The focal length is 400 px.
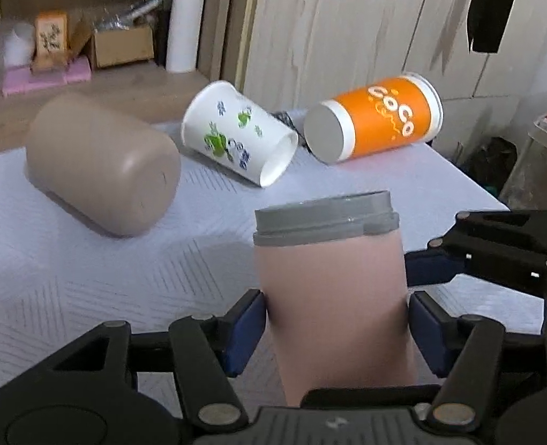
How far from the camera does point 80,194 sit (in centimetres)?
24.5

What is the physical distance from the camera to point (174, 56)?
702 millimetres

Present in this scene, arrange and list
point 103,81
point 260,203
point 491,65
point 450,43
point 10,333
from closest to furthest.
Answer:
point 10,333 → point 260,203 → point 103,81 → point 450,43 → point 491,65

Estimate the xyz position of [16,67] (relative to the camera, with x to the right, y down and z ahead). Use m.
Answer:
(-0.522, -0.292, 0.629)

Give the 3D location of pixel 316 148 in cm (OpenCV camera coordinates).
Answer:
(4.2, -7.3, 38.7)

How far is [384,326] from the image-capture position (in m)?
0.13

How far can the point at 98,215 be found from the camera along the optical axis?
0.25m

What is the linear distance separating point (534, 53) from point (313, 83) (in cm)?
98.8

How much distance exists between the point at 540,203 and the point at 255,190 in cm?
103.8

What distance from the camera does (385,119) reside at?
0.37 meters

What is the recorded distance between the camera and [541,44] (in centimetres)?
110.5

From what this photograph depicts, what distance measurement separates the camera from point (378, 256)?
13.3cm

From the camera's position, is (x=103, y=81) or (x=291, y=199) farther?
(x=103, y=81)

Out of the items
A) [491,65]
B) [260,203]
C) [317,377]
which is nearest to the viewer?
[317,377]

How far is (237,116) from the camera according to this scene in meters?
0.32

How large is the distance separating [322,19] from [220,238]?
0.54 meters

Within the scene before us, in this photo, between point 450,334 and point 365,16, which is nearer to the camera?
point 450,334

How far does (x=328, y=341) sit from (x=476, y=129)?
4.343 ft

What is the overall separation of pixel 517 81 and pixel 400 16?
76.5cm

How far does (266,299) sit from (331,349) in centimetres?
3.1

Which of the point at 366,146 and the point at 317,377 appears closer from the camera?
the point at 317,377

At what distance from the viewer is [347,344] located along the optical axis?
12.8cm

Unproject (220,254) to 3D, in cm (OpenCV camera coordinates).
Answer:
(-3.7, 2.2, 27.7)
